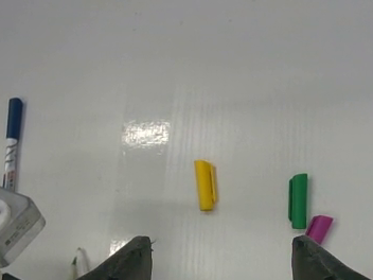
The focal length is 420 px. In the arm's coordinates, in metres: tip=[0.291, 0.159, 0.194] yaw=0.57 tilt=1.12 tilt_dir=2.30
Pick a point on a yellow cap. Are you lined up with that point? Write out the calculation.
Yellow cap: at (205, 185)
Where the gripper would land if lowered vertically: (297, 266)
Offset right in the image ≈ -0.071 m
Offset up in the image ≈ 0.066 m
Image right, in the arm's axes = (cos(yaw), sin(yaw)) = (cos(0.57), sin(0.57)) = (0.842, 0.540)
Image up, in the arm's axes = (-sin(yaw), cos(yaw)) = (-0.540, 0.842)
Move = offset right * image right + offset up * image up = -0.071 * (0.842, 0.540) + 0.066 * (-0.540, 0.842) = (-0.095, 0.017) m
Goal = tip + move = (0.291, 0.159) + (-0.095, 0.017) = (0.196, 0.176) m
Length of the move = sqrt((-0.095)^2 + 0.017^2) = 0.097 m
Lined up (within 0.02 m)? 0.097 >= 0.02, so no
